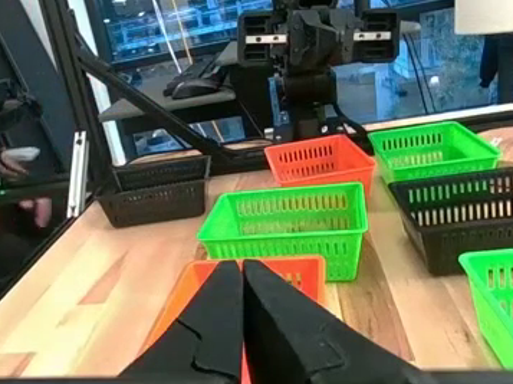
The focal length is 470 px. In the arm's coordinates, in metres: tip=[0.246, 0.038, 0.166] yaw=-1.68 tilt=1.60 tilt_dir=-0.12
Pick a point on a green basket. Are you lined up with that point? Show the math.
Green basket: pixel (290, 220)
Where the gripper would land if lowered straight down: below the picture
Error right in the picture ≈ 0.065 m
Error up in the picture ≈ 0.373 m
Picture right, in the arm's axes = (cos(yaw), sin(yaw)) = (cos(-1.68), sin(-1.68)) = (-0.109, -0.994)
Picture up, in the arm's axes = (-sin(yaw), cos(yaw)) = (0.994, -0.109)
Move = error right × picture right + error up × picture up = 0.065 × (-0.109, -0.994) + 0.373 × (0.994, -0.109) = (0.364, -0.105) m
Target = tip + move = (0.246, 0.038) + (0.364, -0.105) = (0.610, -0.067) m
Length of the move = √(0.364² + (-0.105)²) = 0.379 m
Lined up (within 0.02 m)? 0.379 ≥ 0.02, so no
